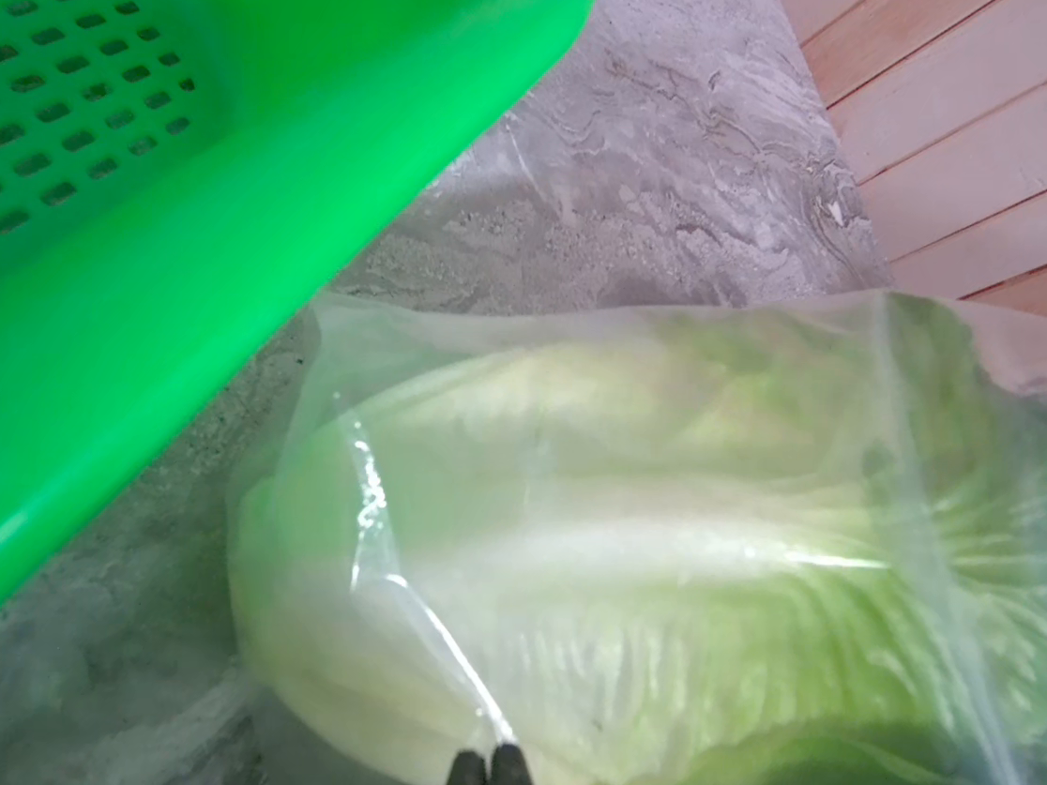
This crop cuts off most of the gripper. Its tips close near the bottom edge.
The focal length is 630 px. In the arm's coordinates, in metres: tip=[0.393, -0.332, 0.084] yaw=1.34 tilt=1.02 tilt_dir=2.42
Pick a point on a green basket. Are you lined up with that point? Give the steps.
Green basket: pixel (34, 98)
Where the gripper would land if it went straight down: (321, 748)
Offset right in the picture ≈ -0.082 m
Offset up in the picture ≈ 0.120 m
Picture right, in the arm's axes = (cos(yaw), sin(yaw)) = (cos(1.34), sin(1.34)) = (0.229, 0.973)
Picture up, in the arm's axes = (-sin(yaw), cos(yaw)) = (-0.973, 0.229)
Move = offset right × picture right + offset up × picture up = -0.082 × (0.229, 0.973) + 0.120 × (-0.973, 0.229) = (-0.136, -0.052) m
New position = tip + move = (0.393, -0.332) + (-0.136, -0.052) = (0.257, -0.384) m
Length of the move = √((-0.136)² + (-0.052)²) = 0.146 m
Lined up (within 0.02 m)? 0.146 ≥ 0.02, so no
